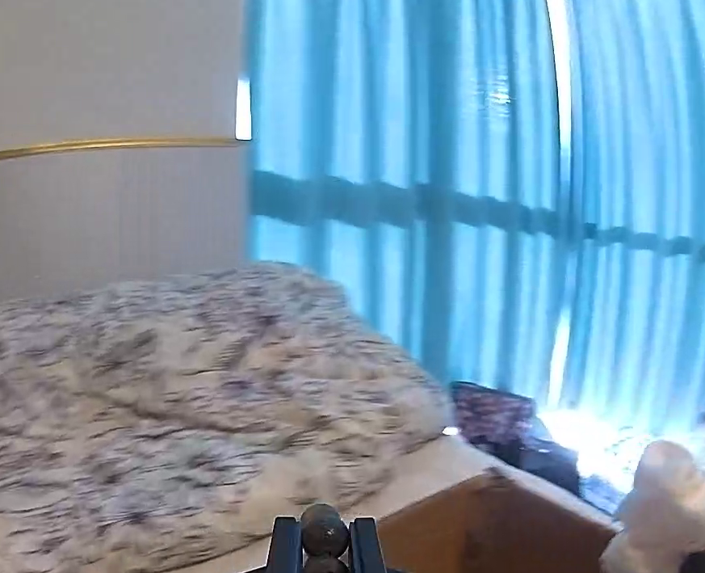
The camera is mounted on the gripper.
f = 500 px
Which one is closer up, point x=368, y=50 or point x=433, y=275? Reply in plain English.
Comparing how far point x=368, y=50 and point x=433, y=275 are from the camera, the nearer is point x=368, y=50.

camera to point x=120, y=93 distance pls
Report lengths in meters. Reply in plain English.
Seen from the camera, point x=120, y=93 lies at a depth of 1.11 meters.

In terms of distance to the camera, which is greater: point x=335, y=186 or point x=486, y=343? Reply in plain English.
Looking at point x=335, y=186 and point x=486, y=343, the one further back is point x=486, y=343.

